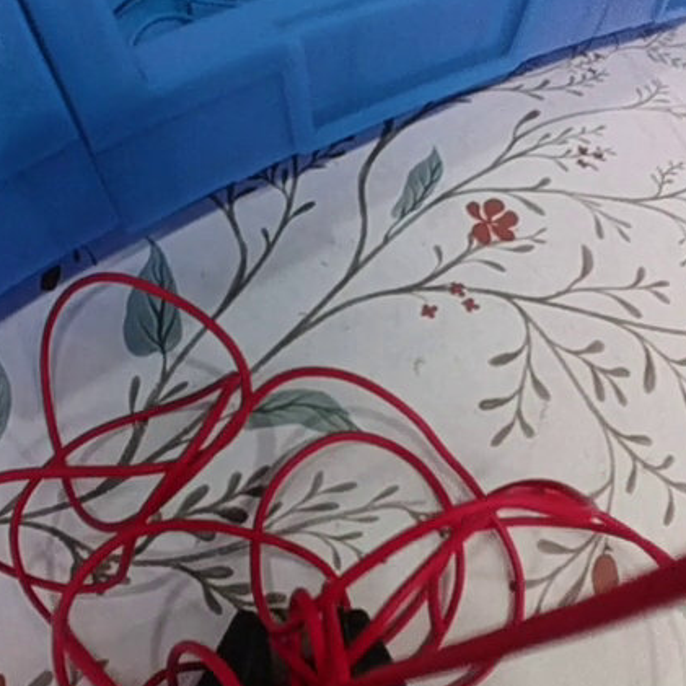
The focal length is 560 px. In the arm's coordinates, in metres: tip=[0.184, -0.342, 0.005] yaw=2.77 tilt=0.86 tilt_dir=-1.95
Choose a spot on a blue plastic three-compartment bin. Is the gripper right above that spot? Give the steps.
Blue plastic three-compartment bin: pixel (129, 90)
Spot straight below the gripper: (301, 629)
Gap right in the picture ≈ -0.029 m
Gap up in the picture ≈ 0.079 m
Picture right, in the arm's axes = (cos(yaw), sin(yaw)) = (cos(2.77), sin(2.77)) = (-0.932, 0.363)
Picture up, in the arm's axes = (-sin(yaw), cos(yaw)) = (-0.363, -0.932)
Move = gap right * picture right + gap up * picture up = -0.029 * (-0.932, 0.363) + 0.079 * (-0.363, -0.932) = (-0.002, -0.084) m
New position = tip + move = (0.184, -0.342) + (-0.002, -0.084) = (0.182, -0.426) m
Distance to move = sqrt((-0.002)^2 + (-0.084)^2) = 0.084 m
Lined up (within 0.02 m)? 0.084 >= 0.02, so no
